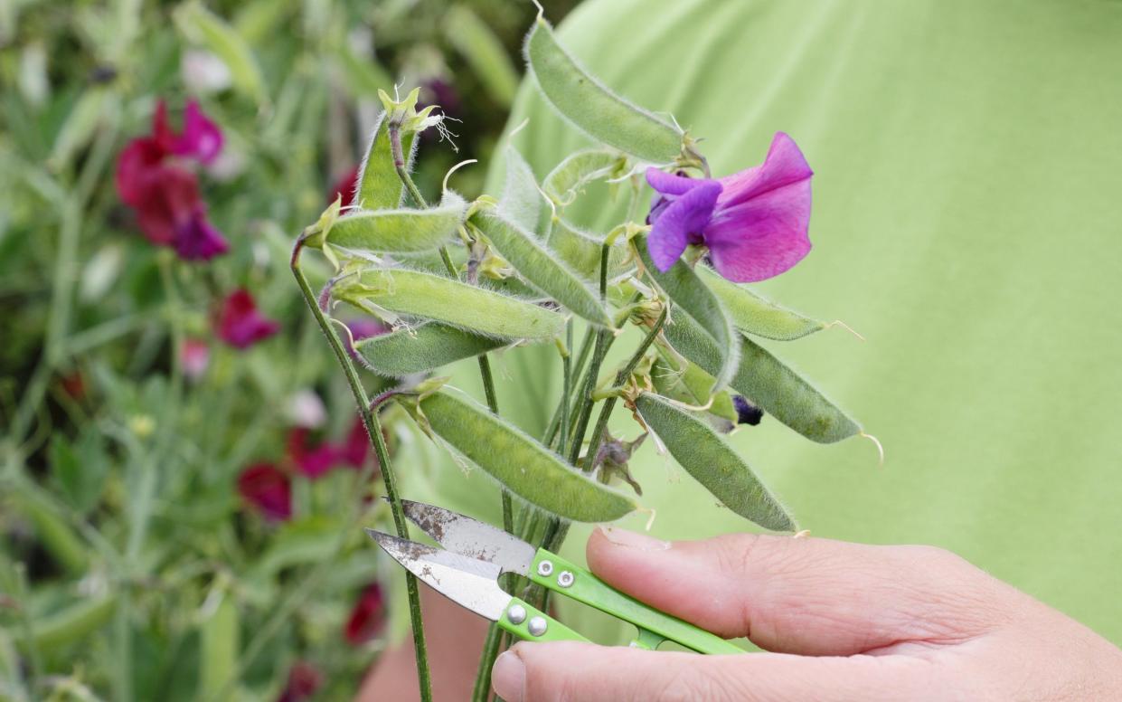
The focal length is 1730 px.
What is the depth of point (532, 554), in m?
0.37
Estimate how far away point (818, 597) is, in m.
0.37
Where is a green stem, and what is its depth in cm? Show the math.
Pixel: (620, 381)
Edge pixels: (585, 470), (668, 302)
Span in pixels = sqrt((668 - 585)^2 + (470 - 302)^2) = 187 px
Physical span ≈ 3.9 cm
Distance = focal length * physical span / span in pixels = 1730 * 3.9 / 187 = 36.1 cm
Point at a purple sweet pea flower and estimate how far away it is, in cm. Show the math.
Pixel: (736, 216)
Edge pixels: (651, 232), (809, 203)
Span in pixels = sqrt((809 - 651)^2 + (232 - 203)^2) = 161 px
Physical span ≈ 3.2 cm
Distance = focal length * physical span / span in pixels = 1730 * 3.2 / 161 = 34.4 cm
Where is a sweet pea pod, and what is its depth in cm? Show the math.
Pixel: (449, 302)
Edge pixels: (339, 282), (563, 327)
Span in pixels = sqrt((563 - 339)^2 + (327 - 282)^2) = 228 px
Physical span ≈ 4.5 cm
Distance = focal length * physical span / span in pixels = 1730 * 4.5 / 228 = 34.1 cm
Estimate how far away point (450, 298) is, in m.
0.34
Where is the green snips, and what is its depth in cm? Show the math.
Pixel: (525, 561)
Edge pixels: (367, 530), (740, 651)
Span in pixels = sqrt((740 - 367)^2 + (651 - 530)^2) = 392 px
Physical span ≈ 8.5 cm
Distance = focal length * physical span / span in pixels = 1730 * 8.5 / 392 = 37.5 cm
